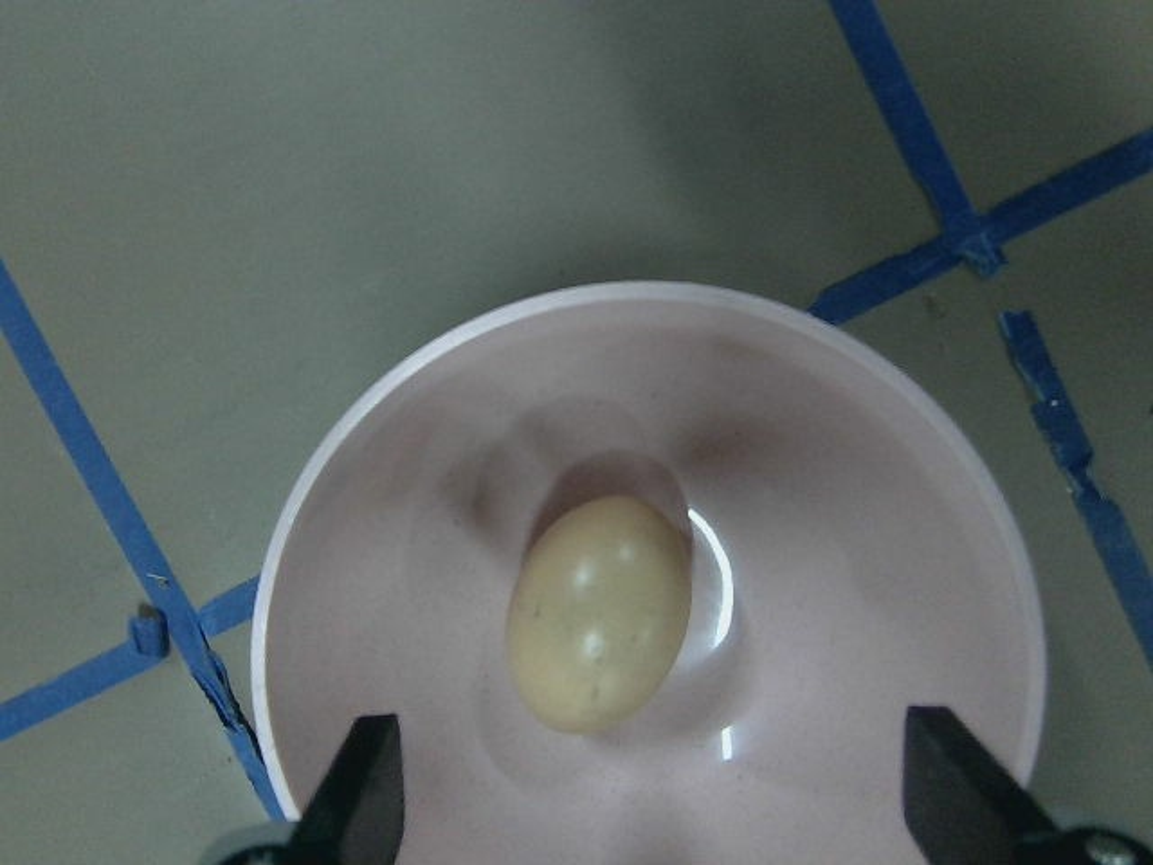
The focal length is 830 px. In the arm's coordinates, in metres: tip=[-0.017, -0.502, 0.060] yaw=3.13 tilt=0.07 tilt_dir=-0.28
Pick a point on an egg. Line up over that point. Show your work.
Egg: at (602, 595)
Going straight down, the gripper lands at: (644, 682)
Offset right in the picture ~ -0.009 m
Offset up in the picture ~ 0.020 m
Picture right, in the arm's axes = (cos(yaw), sin(yaw)) = (cos(3.13), sin(3.13)) = (-1.000, 0.012)
Picture up, in the arm's axes = (-sin(yaw), cos(yaw)) = (-0.012, -1.000)
Move = offset right * picture right + offset up * picture up = -0.009 * (-1.000, 0.012) + 0.020 * (-0.012, -1.000) = (0.009, -0.020) m
New position = tip + move = (-0.017, -0.502) + (0.009, -0.020) = (-0.008, -0.522) m
Length of the move = sqrt(0.009**2 + (-0.020)**2) = 0.022 m
Already lined up (within 0.02 m)? 0.022 >= 0.02, so no
